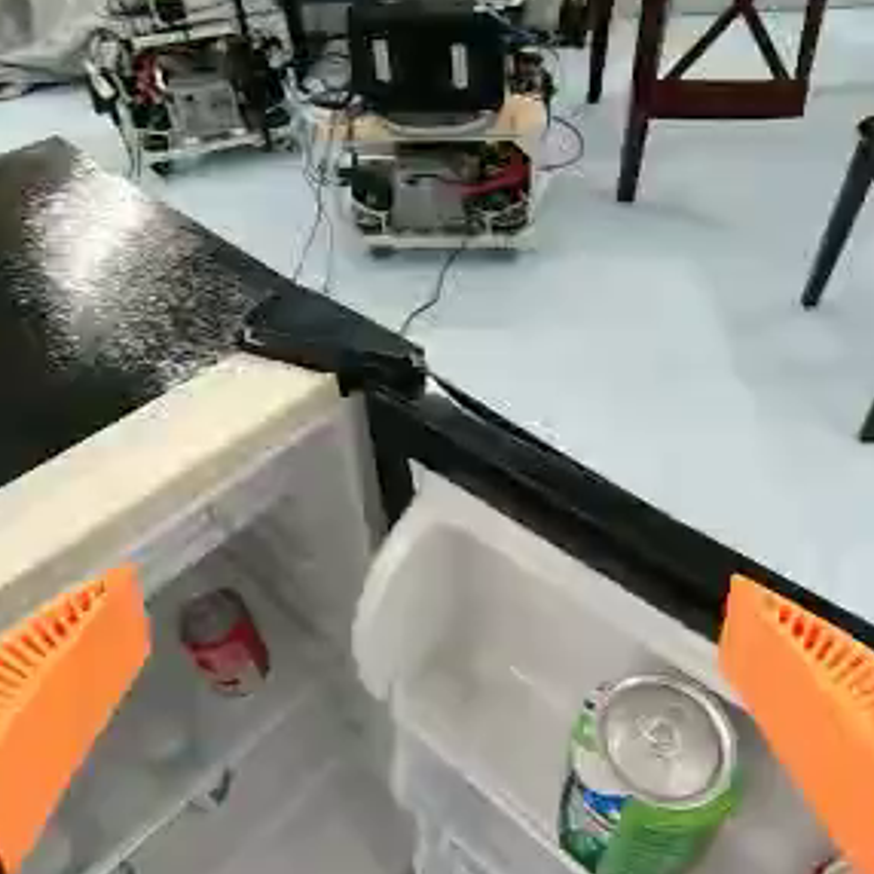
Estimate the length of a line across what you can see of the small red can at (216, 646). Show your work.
Actual size ~ 5.9 cm
Edge pixels: (191, 659), (257, 626)
Size in pixels = sqrt((257 - 191)**2 + (659 - 626)**2) = 74 px
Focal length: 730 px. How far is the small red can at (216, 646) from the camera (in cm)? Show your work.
Distance from the camera = focal length * actual size / size in pixels = 730 * 5.9 / 74 = 58.2 cm
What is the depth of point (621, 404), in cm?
147.1
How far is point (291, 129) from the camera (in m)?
2.319
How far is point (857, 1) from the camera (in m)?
3.153
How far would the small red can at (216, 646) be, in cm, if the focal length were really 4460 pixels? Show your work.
Distance from the camera = focal length * actual size / size in pixels = 4460 * 5.9 / 74 = 355.6 cm
